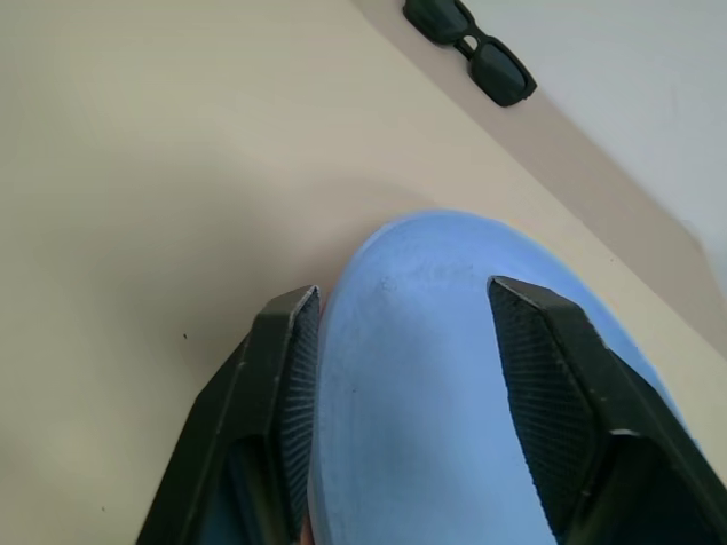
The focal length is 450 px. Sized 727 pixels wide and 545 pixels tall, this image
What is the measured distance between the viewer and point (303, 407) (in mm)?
77

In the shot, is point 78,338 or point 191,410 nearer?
point 191,410

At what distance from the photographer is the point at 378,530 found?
0.410 feet

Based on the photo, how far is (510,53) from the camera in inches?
16.49

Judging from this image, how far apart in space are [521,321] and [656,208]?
57.0 cm

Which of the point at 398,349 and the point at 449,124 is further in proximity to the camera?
the point at 449,124

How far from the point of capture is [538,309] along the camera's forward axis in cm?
7.8

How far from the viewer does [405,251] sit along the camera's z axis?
0.190 metres

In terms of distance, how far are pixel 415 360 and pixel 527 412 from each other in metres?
0.093

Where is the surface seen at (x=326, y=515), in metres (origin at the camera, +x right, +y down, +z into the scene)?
(-0.009, 0.061, 0.113)

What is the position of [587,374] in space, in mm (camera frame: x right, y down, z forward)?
(32, 15, 64)

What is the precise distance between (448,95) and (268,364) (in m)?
0.353

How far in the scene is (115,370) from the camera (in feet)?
0.400

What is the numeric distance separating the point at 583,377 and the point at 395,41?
1.211 ft

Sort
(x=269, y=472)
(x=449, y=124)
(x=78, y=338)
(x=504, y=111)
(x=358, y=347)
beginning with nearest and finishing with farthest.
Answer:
1. (x=269, y=472)
2. (x=78, y=338)
3. (x=358, y=347)
4. (x=449, y=124)
5. (x=504, y=111)

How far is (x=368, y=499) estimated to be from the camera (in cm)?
12.9

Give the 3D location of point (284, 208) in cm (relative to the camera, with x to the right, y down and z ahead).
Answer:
(-3.3, -2.7, 19.0)

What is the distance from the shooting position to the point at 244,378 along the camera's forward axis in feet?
0.220

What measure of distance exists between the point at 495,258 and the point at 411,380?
9.2 centimetres

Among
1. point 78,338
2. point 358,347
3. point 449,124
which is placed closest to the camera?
point 78,338

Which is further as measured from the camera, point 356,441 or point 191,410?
point 356,441

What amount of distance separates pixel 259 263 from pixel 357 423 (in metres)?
0.067

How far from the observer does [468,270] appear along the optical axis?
216mm
